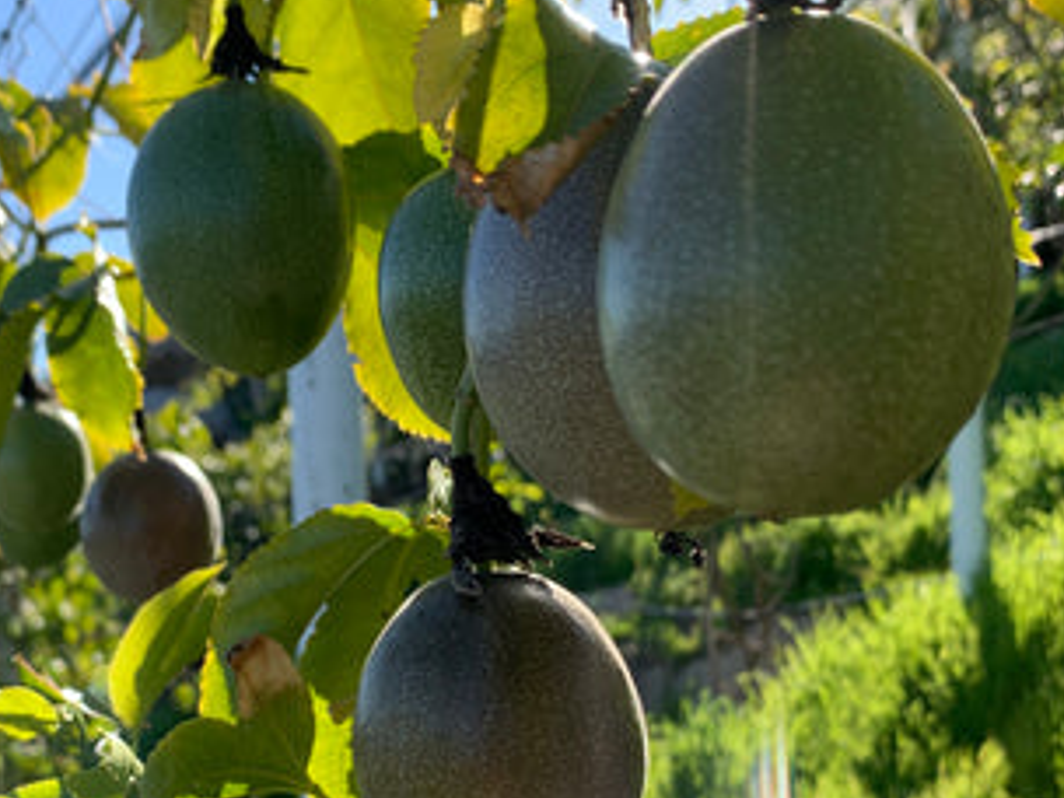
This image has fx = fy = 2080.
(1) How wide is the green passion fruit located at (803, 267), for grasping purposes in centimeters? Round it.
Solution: 5
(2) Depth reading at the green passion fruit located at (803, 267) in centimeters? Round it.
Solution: 27
